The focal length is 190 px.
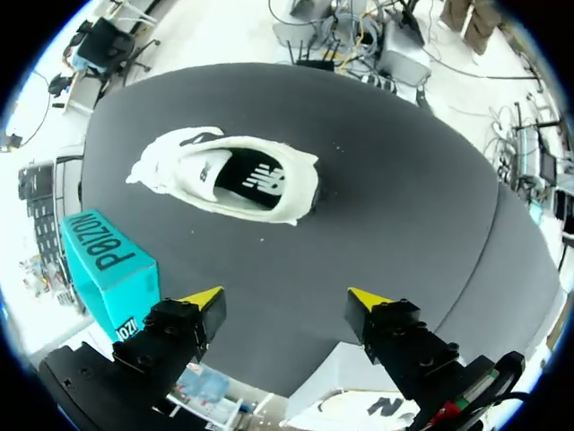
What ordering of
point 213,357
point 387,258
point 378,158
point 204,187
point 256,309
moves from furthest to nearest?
1. point 213,357
2. point 256,309
3. point 387,258
4. point 378,158
5. point 204,187

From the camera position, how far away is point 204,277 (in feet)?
1.013

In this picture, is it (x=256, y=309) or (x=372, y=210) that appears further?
(x=256, y=309)

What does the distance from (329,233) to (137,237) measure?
16.34 inches

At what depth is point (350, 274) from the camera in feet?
0.830

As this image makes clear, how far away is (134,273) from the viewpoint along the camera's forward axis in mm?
270

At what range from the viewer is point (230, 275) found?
29.4cm

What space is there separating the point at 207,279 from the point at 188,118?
284 mm

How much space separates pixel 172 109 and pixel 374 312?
399 mm

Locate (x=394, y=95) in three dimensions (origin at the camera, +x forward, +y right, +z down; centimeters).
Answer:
(19.0, 14.9, -17.4)

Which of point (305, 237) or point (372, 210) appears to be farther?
point (305, 237)

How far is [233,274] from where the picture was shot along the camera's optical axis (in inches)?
11.53

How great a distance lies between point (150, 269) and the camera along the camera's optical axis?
1.025 ft

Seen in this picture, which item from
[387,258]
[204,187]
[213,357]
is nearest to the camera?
[204,187]

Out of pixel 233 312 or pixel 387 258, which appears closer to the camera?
pixel 387 258

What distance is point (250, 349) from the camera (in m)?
0.327

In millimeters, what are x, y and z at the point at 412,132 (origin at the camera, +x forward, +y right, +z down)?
(196, 170, -120)

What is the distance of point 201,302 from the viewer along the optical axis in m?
0.081

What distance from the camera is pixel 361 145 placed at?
21.7 cm

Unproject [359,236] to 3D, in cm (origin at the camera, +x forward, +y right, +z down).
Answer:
(24.0, 9.6, 2.1)

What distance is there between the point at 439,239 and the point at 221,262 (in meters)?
0.346

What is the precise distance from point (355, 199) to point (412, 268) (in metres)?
0.139

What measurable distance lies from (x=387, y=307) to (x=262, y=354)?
1.181ft
